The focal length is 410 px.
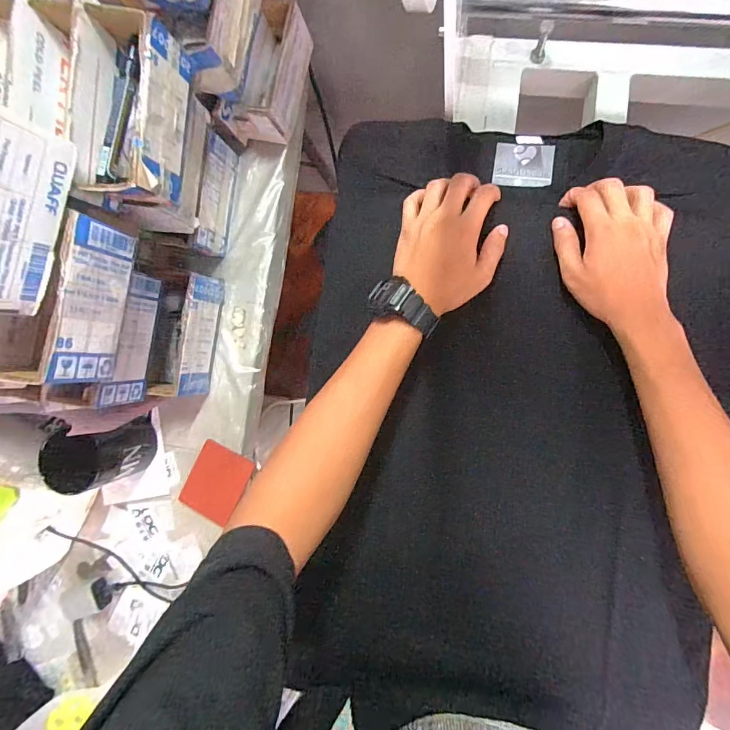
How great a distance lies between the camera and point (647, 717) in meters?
0.38

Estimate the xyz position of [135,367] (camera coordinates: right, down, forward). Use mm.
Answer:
(-265, -2, 509)

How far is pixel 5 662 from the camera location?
67.4cm

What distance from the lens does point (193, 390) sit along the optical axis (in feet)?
1.85

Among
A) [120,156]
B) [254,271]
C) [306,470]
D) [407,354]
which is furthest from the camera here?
[254,271]

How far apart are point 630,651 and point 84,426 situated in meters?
0.62

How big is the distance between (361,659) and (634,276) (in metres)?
0.41

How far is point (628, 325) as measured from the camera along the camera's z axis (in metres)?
0.33

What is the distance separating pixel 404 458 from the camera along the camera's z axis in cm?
42.6

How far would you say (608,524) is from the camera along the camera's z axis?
0.39 metres

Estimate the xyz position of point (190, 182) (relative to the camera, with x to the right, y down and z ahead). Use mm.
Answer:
(-205, -221, 490)

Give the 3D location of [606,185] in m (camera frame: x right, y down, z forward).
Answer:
(0.224, -0.167, 0.344)

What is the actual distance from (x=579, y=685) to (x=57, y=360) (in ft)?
1.80

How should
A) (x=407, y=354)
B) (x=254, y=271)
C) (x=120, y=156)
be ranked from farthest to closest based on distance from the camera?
(x=254, y=271)
(x=120, y=156)
(x=407, y=354)

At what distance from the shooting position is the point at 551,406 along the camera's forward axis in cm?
41.2

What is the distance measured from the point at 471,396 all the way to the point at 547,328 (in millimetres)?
106

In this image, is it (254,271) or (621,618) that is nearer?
(621,618)

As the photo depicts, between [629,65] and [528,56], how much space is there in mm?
128

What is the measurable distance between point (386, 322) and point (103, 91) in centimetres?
35.6

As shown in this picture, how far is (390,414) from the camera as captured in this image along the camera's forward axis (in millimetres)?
422

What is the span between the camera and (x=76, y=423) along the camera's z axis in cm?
52.9

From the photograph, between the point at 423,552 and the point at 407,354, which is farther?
the point at 423,552

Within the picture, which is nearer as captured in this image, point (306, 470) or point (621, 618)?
point (306, 470)
